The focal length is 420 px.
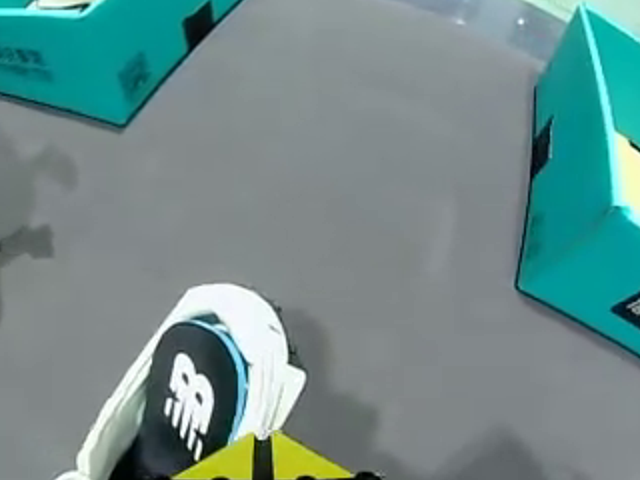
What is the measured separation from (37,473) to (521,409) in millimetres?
387

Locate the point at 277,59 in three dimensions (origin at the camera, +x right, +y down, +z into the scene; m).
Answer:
(-0.042, -0.204, 0.445)

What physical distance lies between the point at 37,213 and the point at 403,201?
33.8 centimetres

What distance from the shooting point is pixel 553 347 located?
32.3 cm

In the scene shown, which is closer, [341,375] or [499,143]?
[341,375]

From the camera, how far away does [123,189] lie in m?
0.352

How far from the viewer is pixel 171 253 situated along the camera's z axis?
1.075 feet

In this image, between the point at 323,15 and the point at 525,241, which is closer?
the point at 525,241

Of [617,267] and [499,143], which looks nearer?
[617,267]

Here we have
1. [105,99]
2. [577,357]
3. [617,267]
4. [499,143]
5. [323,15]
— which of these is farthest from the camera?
[323,15]

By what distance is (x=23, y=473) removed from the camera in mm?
230

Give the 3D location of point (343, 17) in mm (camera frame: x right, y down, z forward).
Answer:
(38, -288, 495)

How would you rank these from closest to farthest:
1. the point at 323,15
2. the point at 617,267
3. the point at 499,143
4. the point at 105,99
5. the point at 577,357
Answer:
1. the point at 617,267
2. the point at 577,357
3. the point at 105,99
4. the point at 499,143
5. the point at 323,15

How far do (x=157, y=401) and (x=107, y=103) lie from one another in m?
0.293

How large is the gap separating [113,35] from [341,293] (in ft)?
0.961

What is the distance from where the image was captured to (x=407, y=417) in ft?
0.944

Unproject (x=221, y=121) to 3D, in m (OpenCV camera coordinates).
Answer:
(-0.093, -0.118, 0.396)

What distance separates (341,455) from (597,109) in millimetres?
328

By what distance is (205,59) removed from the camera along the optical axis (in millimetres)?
438

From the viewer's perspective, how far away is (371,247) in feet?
1.139

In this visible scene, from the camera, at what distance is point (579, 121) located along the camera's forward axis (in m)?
0.308

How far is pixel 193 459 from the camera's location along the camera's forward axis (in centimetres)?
20.3

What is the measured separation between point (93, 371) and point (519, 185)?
42.2 centimetres
